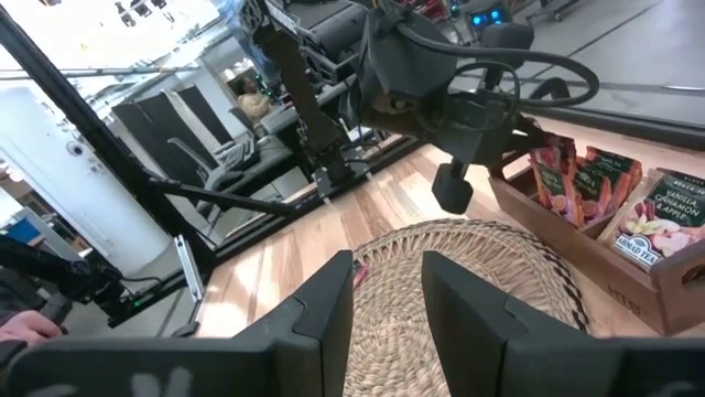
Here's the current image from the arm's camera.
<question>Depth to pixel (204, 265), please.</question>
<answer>About 78.9 centimetres from the camera.</answer>
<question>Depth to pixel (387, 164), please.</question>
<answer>About 78.3 centimetres from the camera.</answer>
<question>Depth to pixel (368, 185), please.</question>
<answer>About 74.4 centimetres from the camera.</answer>
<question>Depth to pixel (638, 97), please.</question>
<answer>About 198.3 centimetres from the camera.</answer>
